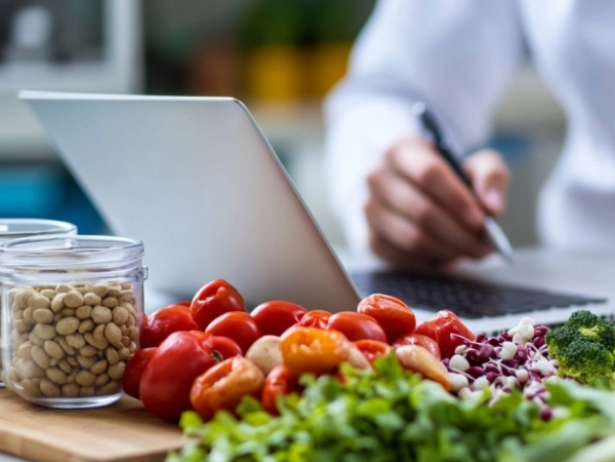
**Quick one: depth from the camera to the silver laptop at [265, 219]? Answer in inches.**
Its depth is about 39.3 in.

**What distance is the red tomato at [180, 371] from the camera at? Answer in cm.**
Roughly 88.3 cm.

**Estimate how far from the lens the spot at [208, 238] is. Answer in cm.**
About 106.3 cm.

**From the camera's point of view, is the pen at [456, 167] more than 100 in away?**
no

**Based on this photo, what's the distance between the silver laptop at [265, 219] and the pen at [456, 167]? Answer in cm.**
About 41.9 cm.

